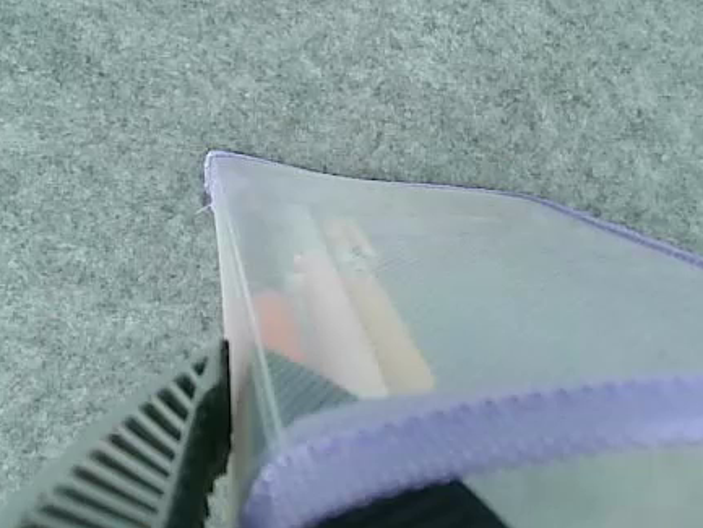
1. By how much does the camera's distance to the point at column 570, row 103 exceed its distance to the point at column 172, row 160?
about 4.7 centimetres
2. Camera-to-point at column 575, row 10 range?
about 33.2 centimetres
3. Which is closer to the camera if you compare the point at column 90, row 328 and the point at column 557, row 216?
the point at column 90, row 328
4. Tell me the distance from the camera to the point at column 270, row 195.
about 26.4 centimetres
